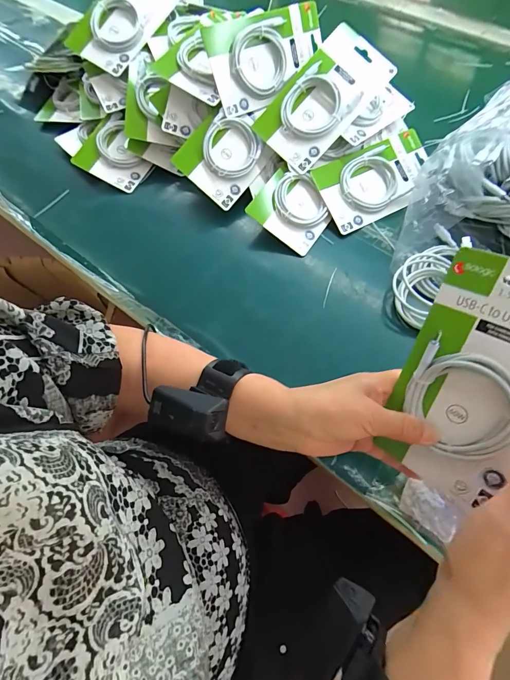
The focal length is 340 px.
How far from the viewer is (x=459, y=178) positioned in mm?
420

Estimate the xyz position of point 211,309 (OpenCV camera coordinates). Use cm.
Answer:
(-5.6, -3.8, 43.9)

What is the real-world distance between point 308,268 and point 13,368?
0.348 meters

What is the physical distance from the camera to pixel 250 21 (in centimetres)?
46.1

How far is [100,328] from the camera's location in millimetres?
308

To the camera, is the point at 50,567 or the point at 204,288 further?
the point at 204,288

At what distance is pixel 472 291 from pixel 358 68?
39.9cm

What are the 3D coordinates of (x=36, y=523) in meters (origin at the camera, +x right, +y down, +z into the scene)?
(-0.114, 0.096, 0.178)

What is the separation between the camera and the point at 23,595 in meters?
0.174

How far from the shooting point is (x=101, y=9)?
52.7 cm

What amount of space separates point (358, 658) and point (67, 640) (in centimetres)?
18.2

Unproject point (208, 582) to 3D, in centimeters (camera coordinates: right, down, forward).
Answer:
(-4.5, 23.6, 33.4)

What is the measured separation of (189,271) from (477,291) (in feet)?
1.130

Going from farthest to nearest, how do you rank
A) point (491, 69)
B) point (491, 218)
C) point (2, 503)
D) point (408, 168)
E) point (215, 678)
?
1. point (491, 69)
2. point (408, 168)
3. point (491, 218)
4. point (215, 678)
5. point (2, 503)

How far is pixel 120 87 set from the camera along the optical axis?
1.756 ft

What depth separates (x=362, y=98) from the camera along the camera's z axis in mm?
463

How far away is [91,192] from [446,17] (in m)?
0.837

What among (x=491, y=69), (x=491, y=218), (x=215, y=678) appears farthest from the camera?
(x=491, y=69)

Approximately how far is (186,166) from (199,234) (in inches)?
3.73

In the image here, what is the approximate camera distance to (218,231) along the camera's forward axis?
1.640ft

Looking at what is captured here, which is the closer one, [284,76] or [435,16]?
[284,76]

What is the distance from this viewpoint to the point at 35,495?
0.591 feet

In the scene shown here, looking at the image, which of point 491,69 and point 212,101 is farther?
point 491,69
